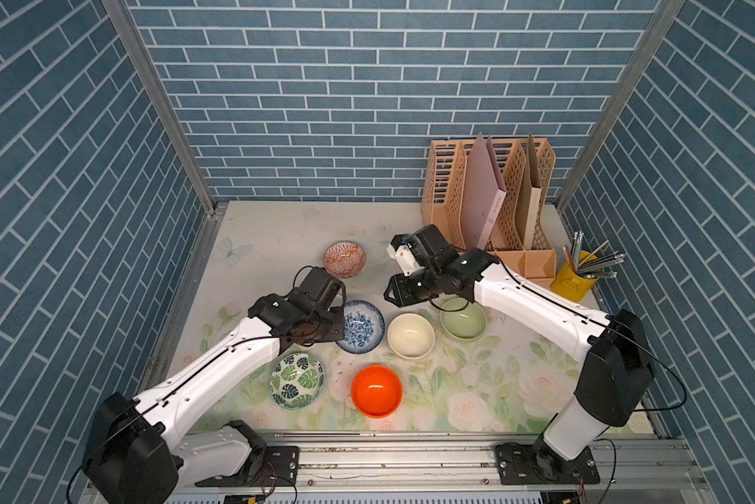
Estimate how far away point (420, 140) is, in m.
1.067
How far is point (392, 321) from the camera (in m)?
0.899
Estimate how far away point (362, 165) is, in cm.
115.0
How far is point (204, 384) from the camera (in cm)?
45.4
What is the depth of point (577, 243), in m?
0.956
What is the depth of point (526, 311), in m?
0.526
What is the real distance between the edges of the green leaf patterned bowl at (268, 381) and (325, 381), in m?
0.127
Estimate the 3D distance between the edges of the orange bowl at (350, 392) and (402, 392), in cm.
11.6
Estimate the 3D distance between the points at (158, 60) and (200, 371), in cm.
80.1
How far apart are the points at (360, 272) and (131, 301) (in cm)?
56.3
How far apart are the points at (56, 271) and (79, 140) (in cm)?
25.3
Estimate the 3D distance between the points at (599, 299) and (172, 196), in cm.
127.0
